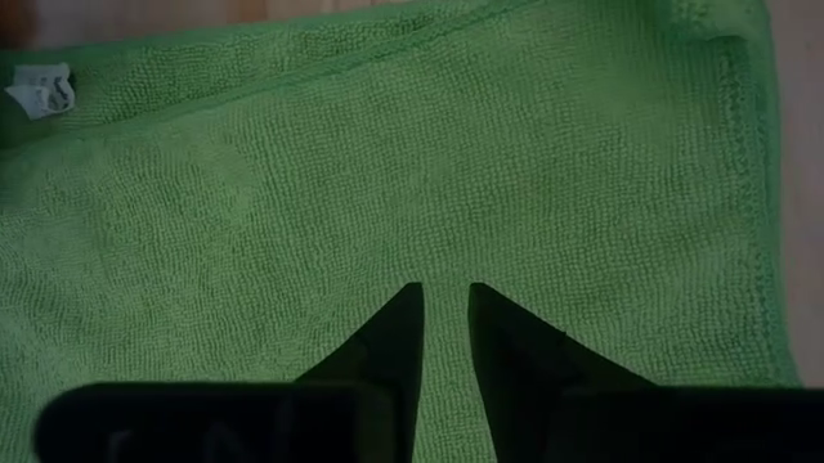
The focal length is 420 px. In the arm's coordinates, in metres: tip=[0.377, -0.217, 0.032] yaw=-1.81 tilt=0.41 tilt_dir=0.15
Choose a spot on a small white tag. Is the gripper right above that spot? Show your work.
Small white tag: at (41, 90)
Spot straight below the gripper: (461, 292)
Offset right in the picture ≈ -0.165 m
Offset up in the picture ≈ 0.078 m
Picture right, in the arm's axes = (cos(yaw), sin(yaw)) = (cos(-1.81), sin(-1.81)) = (-0.237, -0.972)
Picture up, in the arm's axes = (-sin(yaw), cos(yaw)) = (0.972, -0.237)
Move = offset right × picture right + offset up × picture up = -0.165 × (-0.237, -0.972) + 0.078 × (0.972, -0.237) = (0.115, 0.142) m
New position = tip + move = (0.377, -0.217) + (0.115, 0.142) = (0.492, -0.075) m
Distance to move = √(0.115² + 0.142²) = 0.183 m
Lined up (within 0.02 m)? 0.183 ≥ 0.02, so no
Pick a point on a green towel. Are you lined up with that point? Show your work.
Green towel: at (519, 145)
Spot straight below the gripper: (461, 292)
Offset right in the picture ≈ 0.020 m
Offset up in the picture ≈ 0.050 m
Picture right, in the arm's axes = (cos(yaw), sin(yaw)) = (cos(-1.81), sin(-1.81)) = (-0.237, -0.972)
Picture up, in the arm's axes = (-sin(yaw), cos(yaw)) = (0.972, -0.237)
Move = offset right × picture right + offset up × picture up = 0.020 × (-0.237, -0.972) + 0.050 × (0.972, -0.237) = (0.044, -0.031) m
New position = tip + move = (0.377, -0.217) + (0.044, -0.031) = (0.421, -0.248) m
Distance to move = √(0.044² + (-0.031)²) = 0.054 m
Lined up (within 0.02 m)? 0.054 ≥ 0.02, so no
